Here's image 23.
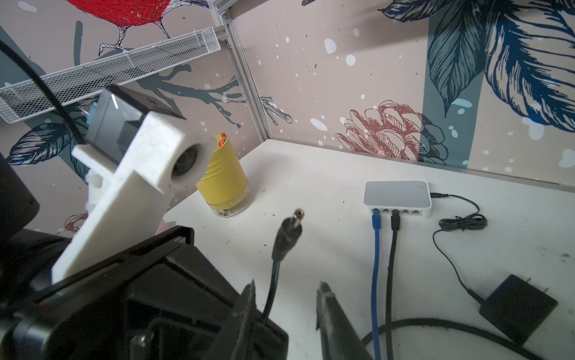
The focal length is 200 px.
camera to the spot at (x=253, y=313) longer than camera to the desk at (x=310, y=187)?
No.
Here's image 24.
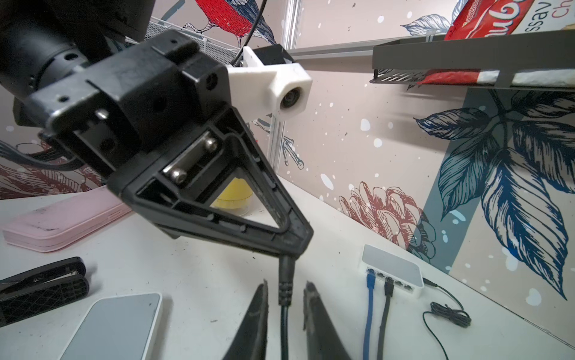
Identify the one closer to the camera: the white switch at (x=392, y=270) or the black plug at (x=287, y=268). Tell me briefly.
The black plug is the nearer one.
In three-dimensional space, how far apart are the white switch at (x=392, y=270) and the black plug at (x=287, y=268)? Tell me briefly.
Straight line: 13.5 inches.
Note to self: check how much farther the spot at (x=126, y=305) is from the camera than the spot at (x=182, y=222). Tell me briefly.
Around 5.5 inches deeper.
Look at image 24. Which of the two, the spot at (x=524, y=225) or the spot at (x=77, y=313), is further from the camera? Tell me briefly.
The spot at (x=524, y=225) is the farther one.
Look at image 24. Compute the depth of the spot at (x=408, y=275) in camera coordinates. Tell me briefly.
13.9 inches from the camera.
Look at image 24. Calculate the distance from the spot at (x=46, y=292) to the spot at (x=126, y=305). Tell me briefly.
Approximately 3.5 inches.
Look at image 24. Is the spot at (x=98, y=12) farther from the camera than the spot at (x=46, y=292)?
No.
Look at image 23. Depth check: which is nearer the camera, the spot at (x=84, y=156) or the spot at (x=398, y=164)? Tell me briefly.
The spot at (x=84, y=156) is closest.
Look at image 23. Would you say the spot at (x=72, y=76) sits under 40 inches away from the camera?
Yes.
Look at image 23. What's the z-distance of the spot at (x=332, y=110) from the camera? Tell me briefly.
It's roughly 22.4 inches from the lens.
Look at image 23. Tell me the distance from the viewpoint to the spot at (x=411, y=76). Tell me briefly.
Close to 15.8 inches.
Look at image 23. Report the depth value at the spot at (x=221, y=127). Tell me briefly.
The spot at (x=221, y=127) sits about 28.6 inches away.
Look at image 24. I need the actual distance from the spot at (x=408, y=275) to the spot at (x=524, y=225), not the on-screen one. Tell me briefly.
approx 9.1 inches
